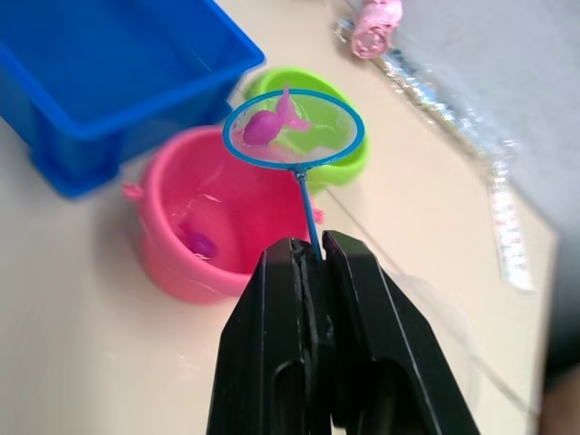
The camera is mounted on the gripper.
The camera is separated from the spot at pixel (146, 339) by 24.1 cm.
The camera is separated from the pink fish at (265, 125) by 19.9 cm.
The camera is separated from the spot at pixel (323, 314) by 6.6 cm.
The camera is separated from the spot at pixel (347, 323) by 6.2 cm.
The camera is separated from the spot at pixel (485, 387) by 37.4 cm.
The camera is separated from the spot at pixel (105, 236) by 25.9 cm.
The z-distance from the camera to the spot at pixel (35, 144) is 25.2 cm.
